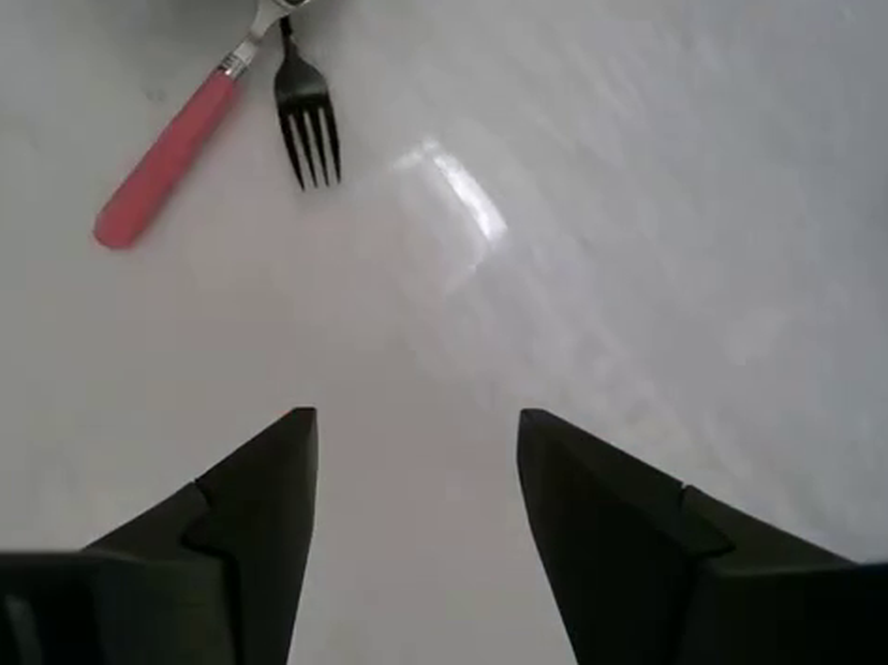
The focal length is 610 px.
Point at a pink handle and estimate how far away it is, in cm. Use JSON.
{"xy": [141, 195], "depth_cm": 28.3}
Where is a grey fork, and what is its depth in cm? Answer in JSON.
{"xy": [300, 85], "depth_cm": 27.7}
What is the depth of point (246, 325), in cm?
28.7
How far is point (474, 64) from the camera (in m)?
0.287
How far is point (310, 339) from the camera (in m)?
0.286
